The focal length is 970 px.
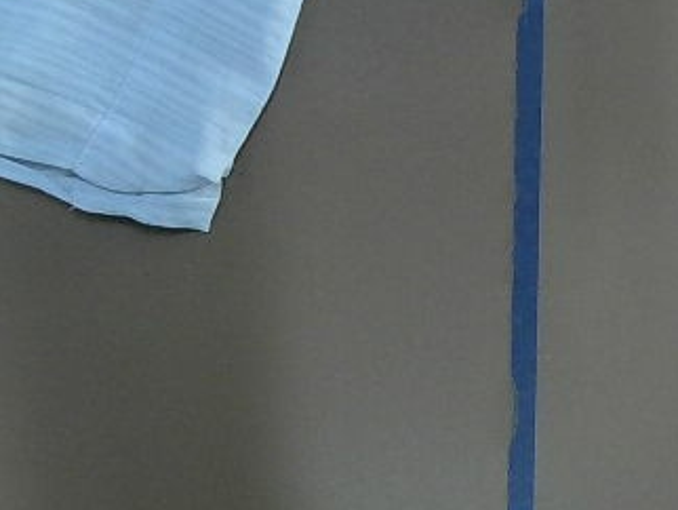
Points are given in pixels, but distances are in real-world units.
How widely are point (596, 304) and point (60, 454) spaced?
0.206 m

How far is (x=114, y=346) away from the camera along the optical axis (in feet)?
1.204

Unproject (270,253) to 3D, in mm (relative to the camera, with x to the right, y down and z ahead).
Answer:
(-25, 0, 363)

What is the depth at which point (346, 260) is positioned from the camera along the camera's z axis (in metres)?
0.361

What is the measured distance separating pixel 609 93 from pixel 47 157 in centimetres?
20.6

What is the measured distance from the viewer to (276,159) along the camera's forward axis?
1.188ft

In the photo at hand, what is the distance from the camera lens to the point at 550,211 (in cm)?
35.6

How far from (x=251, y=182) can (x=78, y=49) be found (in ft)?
0.253

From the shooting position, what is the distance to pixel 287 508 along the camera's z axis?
36.4 centimetres

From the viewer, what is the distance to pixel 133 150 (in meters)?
0.361

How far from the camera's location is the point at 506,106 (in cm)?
35.6

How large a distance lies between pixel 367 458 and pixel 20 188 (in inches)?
6.33

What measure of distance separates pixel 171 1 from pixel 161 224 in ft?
0.264

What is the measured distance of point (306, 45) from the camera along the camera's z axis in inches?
14.19

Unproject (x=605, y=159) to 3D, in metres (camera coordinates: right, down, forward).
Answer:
(0.099, -0.036, 0.354)

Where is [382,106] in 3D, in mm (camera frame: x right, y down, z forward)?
(16, -55, 359)

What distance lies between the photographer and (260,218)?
36.3 cm

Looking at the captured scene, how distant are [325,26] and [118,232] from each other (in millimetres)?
107
